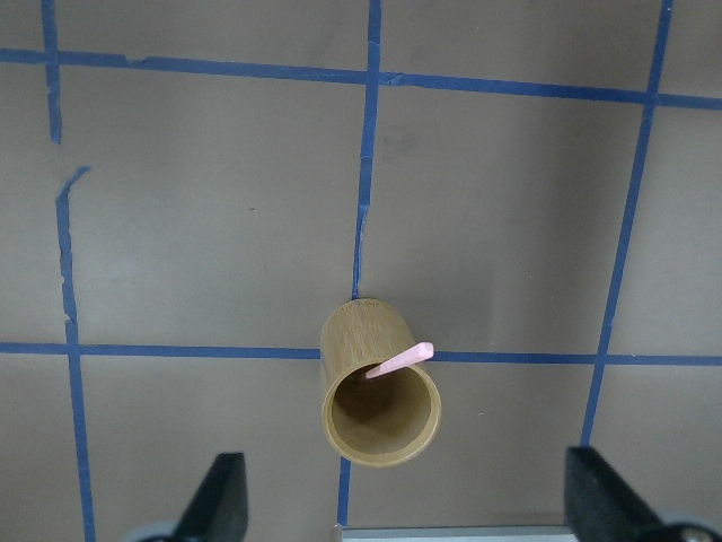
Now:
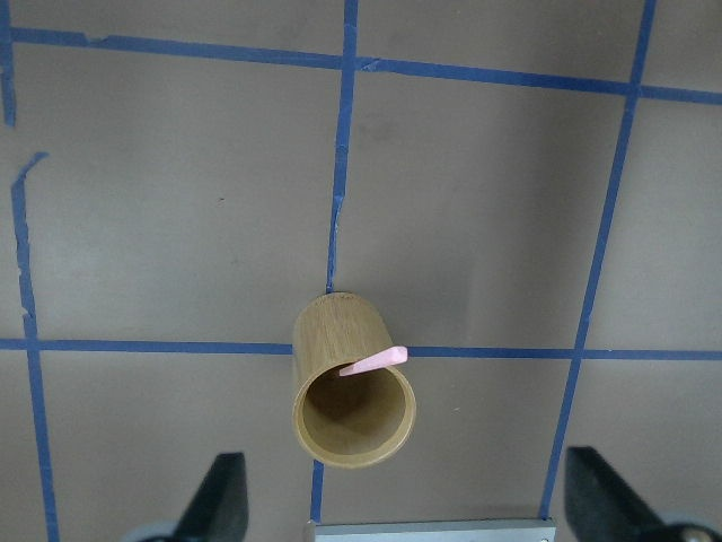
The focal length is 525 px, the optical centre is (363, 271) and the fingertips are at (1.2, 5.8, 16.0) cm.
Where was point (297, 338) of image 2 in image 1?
[324, 341]
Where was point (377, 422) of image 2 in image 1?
[403, 423]
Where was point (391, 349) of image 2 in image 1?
[418, 346]
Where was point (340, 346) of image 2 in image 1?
[366, 347]
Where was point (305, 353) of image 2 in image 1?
[333, 356]
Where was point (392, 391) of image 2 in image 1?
[417, 392]
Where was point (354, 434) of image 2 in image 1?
[381, 434]
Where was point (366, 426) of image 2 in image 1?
[392, 427]
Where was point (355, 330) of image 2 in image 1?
[381, 333]
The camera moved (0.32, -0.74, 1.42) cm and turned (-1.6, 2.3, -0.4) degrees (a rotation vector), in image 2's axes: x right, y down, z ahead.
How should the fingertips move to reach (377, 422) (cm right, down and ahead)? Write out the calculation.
In image 1: (403, 423)
Lens distortion: small
With the camera's turn undone = (403, 423) rotated by (1.6, -2.3, 0.4) degrees = (381, 407)
Disparity in y = 407 - 422 = -15 px
Pixels from centre = 407 - 271 = 136 px
Depth = (focal length * move down - pixels from centre * move ahead) / disparity = (525 * (-0.74) - 136 * 1.42) / (-15) = (-388.5 - 193.12) / (-15) = -581.62 / (-15) = 38.8 cm
Right of the camera = (x - centre x) * depth / focal length = (377 - 363) * 38.8 / 525 = 1.0 cm
Down from the camera = (y - centre y) * depth / focal length = (422 - 271) * 38.8 / 525 = 11.2 cm
From the fingertips = (right, down, depth) - fingertips = (1.0, 11.2, 38.8) - (1.2, 5.8, 16.0) = (-0.2, 5.4, 22.8) cm
Would closing now pinch that exact spot? no
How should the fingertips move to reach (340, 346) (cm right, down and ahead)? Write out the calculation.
In image 1: (366, 347)
Lens distortion: small
With the camera's turn undone = (366, 347) rotated by (1.6, -2.3, 0.4) degrees = (344, 332)
Disparity in y = 332 - 346 = -14 px
Pixels from centre = 332 - 271 = 61 px
Depth = (focal length * move down - pixels from centre * move ahead) / disparity = (525 * (-0.74) - 61 * 1.42) / (-14) = (-388.5 - 86.62) / (-14) = -475.12 / (-14) = 33.9 cm
Right of the camera = (x - centre x) * depth / focal length = (340 - 363) * 33.9 / 525 = -1.5 cm
Down from the camera = (y - centre y) * depth / focal length = (346 - 271) * 33.9 / 525 = 4.8 cm
From the fingertips = (right, down, depth) - fingertips = (-1.5, 4.8, 33.9) - (1.2, 5.8, 16.0) = (-2.7, -1.0, 17.9) cm
Would closing now pinch that exact spot? no
